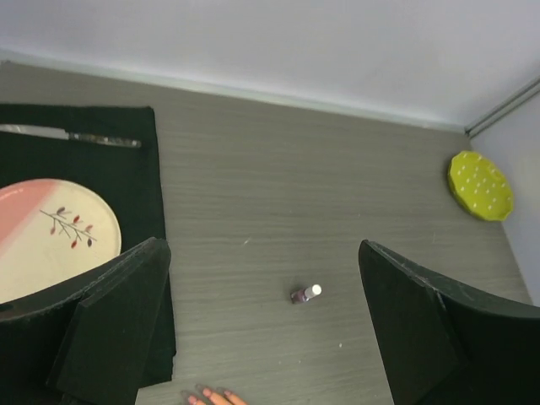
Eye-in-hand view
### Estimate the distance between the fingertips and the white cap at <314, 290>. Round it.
0.41 metres

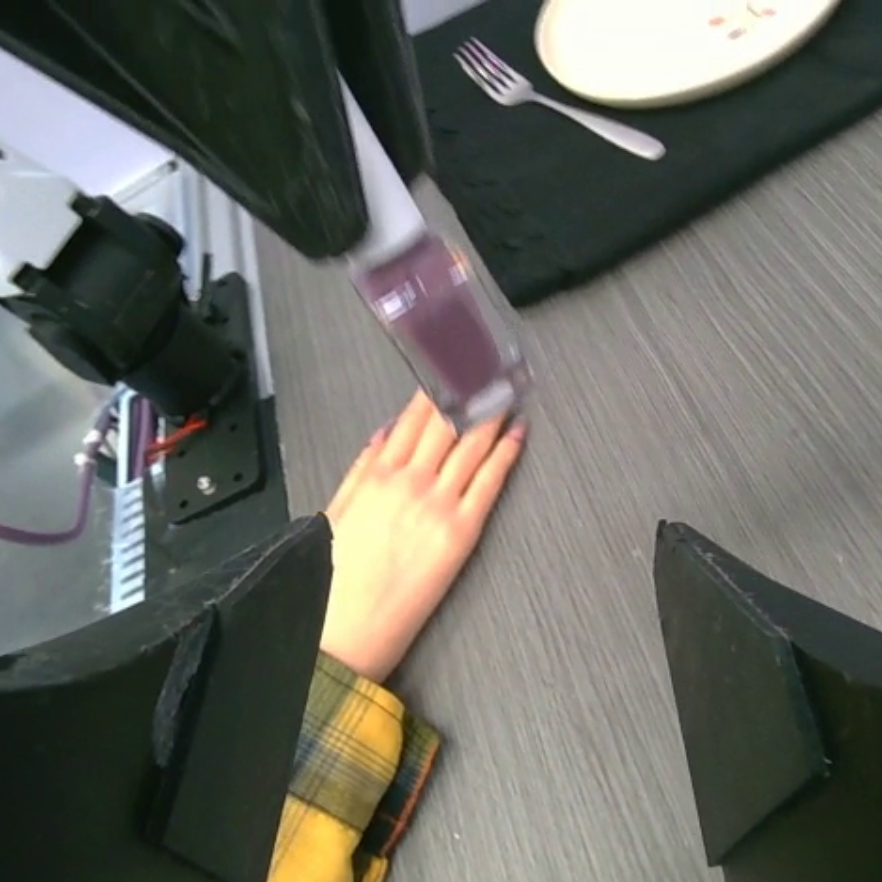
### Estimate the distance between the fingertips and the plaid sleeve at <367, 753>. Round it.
0.20 metres

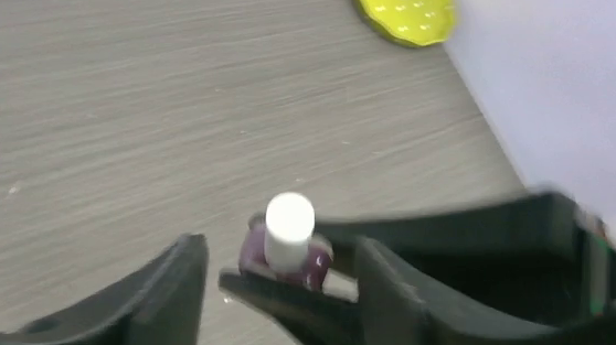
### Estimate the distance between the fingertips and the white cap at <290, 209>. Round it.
0.02 metres

